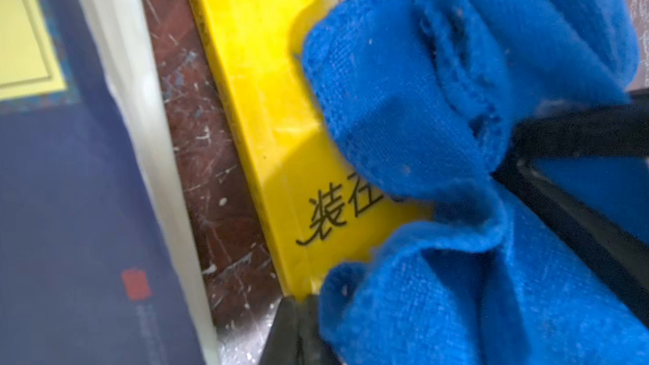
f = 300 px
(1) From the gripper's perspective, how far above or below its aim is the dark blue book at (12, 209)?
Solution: It's 1.8 inches up.
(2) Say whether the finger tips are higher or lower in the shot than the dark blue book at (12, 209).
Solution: In the shot, the finger tips appear lower than the dark blue book at (12, 209).
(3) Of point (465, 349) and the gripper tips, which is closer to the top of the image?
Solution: The gripper tips are nearer the top of the image than point (465, 349).
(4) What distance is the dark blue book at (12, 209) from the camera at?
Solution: It's 2.6 inches away.
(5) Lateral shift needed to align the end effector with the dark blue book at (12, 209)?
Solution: Something like 2.5 inches to the left.
